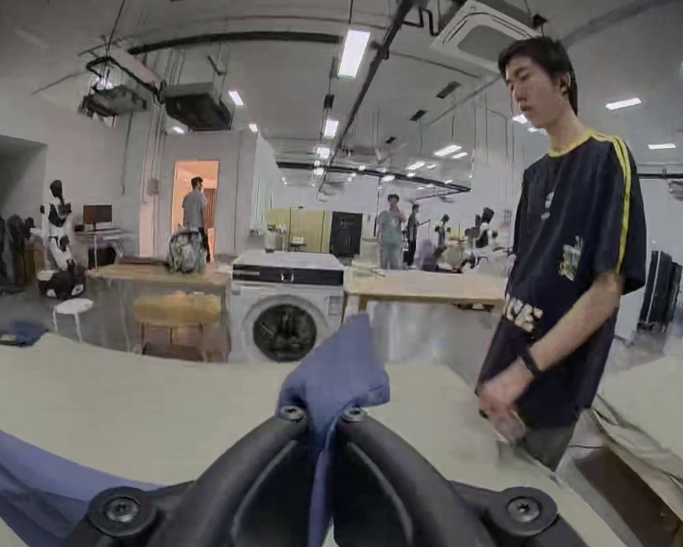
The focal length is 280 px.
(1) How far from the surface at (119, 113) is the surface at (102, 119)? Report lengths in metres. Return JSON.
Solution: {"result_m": 0.460}
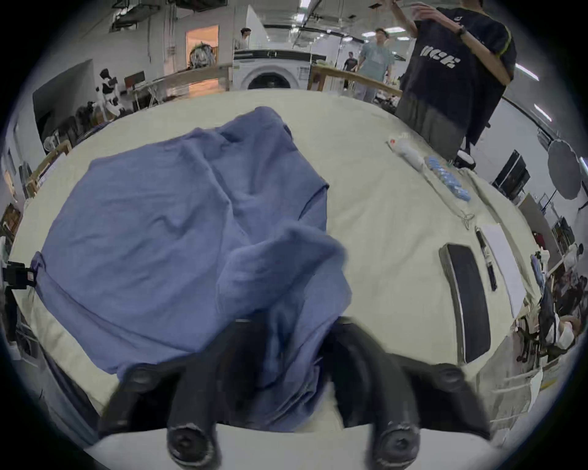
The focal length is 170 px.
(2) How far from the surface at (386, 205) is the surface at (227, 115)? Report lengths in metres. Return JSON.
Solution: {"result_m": 0.459}
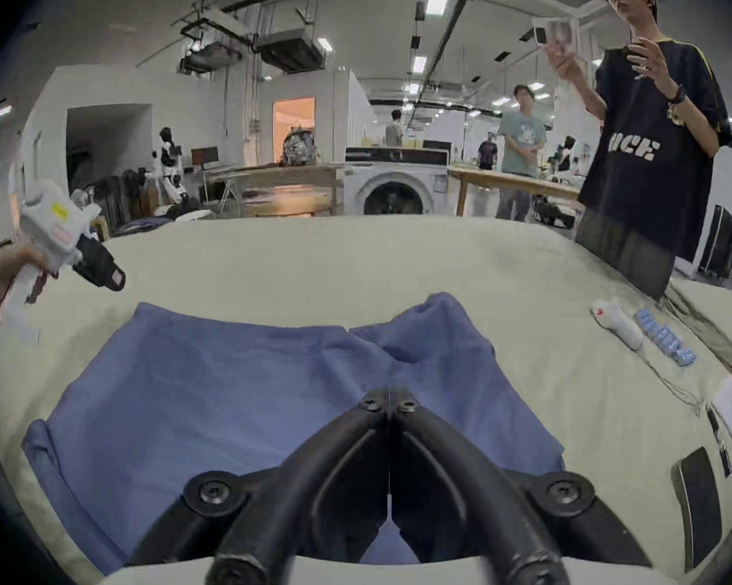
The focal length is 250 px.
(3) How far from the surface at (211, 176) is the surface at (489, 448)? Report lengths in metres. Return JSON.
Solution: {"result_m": 5.954}
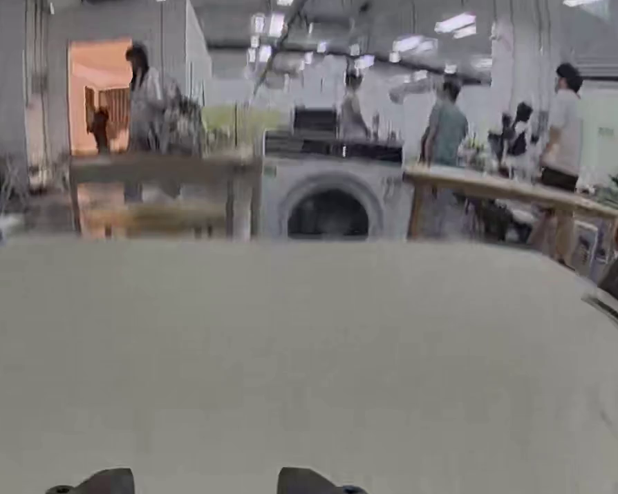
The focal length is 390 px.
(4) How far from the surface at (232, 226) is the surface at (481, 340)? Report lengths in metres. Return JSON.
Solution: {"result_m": 1.359}
